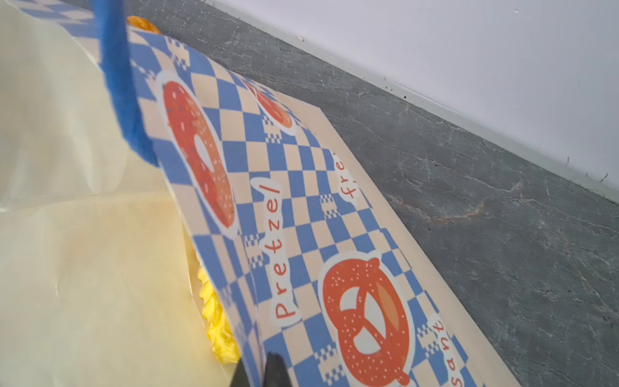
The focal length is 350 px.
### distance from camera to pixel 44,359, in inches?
11.6 in

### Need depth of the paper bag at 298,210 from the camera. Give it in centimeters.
17.8 cm

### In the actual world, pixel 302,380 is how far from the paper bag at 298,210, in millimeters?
71 mm

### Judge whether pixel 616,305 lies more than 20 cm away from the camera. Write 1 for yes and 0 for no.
1

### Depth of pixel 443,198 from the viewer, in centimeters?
46.3 cm

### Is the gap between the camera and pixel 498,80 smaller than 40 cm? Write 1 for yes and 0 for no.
0

